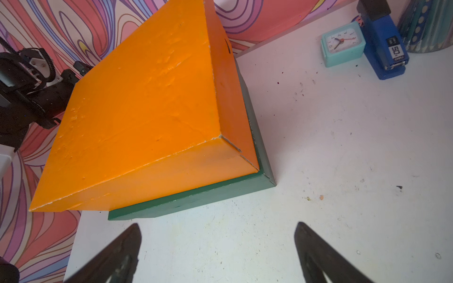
- Straight-line distance from the fingertips of the gripper to the dark green shoebox: greater than 0.066 meters? Answer yes or no.
- yes
- To end up at the dark green shoebox, should the blue stapler be nudged left or right?
- left
- Is the teal clock found to the left or right of the dark green shoebox in this wrist-cam image?
- right
- On the screen, to get to the dark green shoebox, which vertical direction does the teal clock need to take?
- down
- in the picture, is the dark green shoebox down or up relative to the blue stapler?
- down
